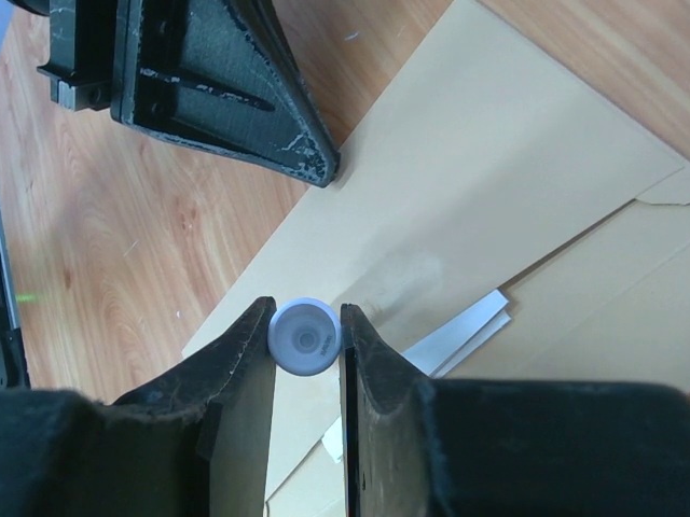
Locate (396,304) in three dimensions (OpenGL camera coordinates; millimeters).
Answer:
(19, -17, -174)

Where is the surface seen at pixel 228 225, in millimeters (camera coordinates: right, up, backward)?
(-61, 17, -239)

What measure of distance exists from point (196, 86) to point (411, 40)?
3.26 inches

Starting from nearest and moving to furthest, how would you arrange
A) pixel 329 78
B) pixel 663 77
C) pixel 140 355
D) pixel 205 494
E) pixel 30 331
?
pixel 205 494 < pixel 663 77 < pixel 329 78 < pixel 140 355 < pixel 30 331

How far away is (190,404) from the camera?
0.070 m

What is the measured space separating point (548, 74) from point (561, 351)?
85mm

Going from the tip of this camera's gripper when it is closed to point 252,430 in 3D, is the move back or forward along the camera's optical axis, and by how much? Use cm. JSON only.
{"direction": "back", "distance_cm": 4.8}

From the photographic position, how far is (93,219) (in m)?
0.339

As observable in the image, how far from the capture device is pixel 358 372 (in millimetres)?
89

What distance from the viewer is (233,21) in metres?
0.154

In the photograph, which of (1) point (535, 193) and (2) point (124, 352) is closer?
(1) point (535, 193)

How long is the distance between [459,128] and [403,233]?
42mm

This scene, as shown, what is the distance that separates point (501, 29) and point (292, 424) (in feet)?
0.570

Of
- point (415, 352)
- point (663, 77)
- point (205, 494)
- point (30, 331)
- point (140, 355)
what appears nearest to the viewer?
point (205, 494)

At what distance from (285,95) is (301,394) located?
4.85 inches

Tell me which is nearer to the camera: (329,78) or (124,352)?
(329,78)

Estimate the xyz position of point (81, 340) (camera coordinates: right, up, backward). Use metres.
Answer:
(-0.200, -0.062, -0.341)

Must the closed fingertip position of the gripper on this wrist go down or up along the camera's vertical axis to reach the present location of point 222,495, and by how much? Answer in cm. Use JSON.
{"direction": "down", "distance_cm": 2.1}

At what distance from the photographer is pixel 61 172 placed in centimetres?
38.0

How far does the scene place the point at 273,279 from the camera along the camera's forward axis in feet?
0.707

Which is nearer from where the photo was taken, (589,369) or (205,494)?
(205,494)

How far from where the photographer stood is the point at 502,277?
15.1 centimetres

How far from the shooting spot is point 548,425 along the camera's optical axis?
1.28 inches

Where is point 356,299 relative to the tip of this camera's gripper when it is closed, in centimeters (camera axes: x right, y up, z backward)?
(1.6, 0.1, -3.6)

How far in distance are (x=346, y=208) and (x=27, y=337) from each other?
380 mm

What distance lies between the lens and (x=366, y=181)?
0.608 feet

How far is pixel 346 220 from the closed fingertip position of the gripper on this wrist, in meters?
0.054
